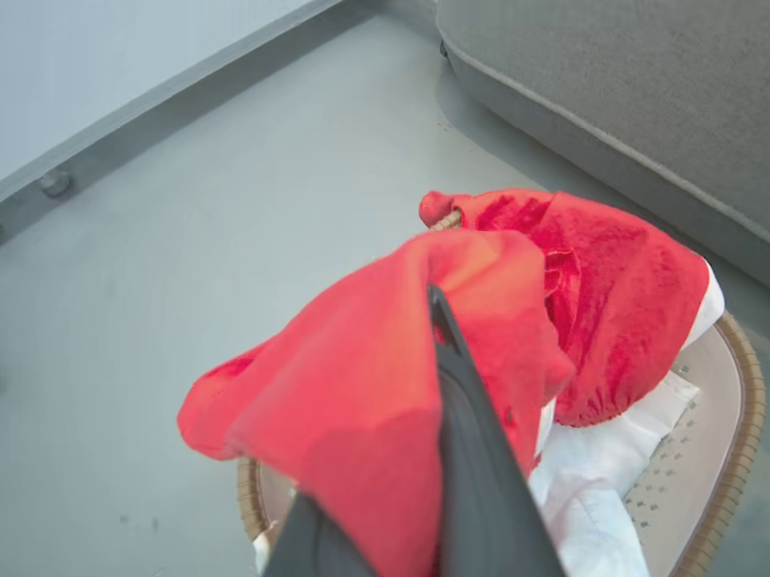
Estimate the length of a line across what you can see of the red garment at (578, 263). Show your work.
Actual size ≈ 14.9 cm
Edge pixels: (529, 190), (658, 382)
Size in the image = sqrt((658 - 529)^2 + (382 - 190)^2) = 231 px
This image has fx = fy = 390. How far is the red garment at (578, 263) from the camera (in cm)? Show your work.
Depth = focal length * actual size / size in the image = 390 * 14.9 / 231 = 25.2 cm
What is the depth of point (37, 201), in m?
0.448
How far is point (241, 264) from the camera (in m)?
0.420
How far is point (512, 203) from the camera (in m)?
0.282
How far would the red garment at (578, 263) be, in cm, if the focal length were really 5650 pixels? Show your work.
Depth = focal length * actual size / size in the image = 5650 * 14.9 / 231 = 364.4 cm
